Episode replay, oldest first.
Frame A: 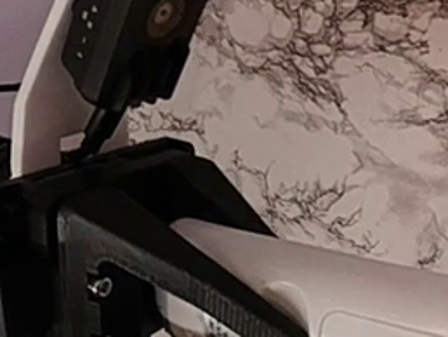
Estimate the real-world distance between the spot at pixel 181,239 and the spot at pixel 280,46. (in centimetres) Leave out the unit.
43.1
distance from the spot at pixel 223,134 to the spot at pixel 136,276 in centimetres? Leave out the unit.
44.0
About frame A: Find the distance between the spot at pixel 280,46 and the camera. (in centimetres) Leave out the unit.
57.4
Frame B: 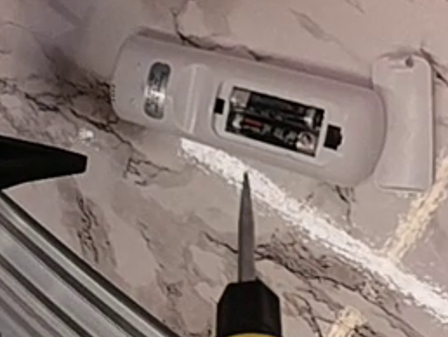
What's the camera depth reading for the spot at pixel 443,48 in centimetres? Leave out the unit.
24.5
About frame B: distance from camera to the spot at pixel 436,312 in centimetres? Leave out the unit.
26.4
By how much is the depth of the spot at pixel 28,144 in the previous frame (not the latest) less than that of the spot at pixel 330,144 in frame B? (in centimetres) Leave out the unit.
6.5
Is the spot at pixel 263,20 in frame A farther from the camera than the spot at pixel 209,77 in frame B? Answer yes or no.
yes
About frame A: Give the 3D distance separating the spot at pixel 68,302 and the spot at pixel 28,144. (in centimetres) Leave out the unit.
5.3
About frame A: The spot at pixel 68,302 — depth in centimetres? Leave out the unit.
17.8
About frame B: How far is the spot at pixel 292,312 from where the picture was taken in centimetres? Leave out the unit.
30.0
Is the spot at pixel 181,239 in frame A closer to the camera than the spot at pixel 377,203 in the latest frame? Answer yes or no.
yes
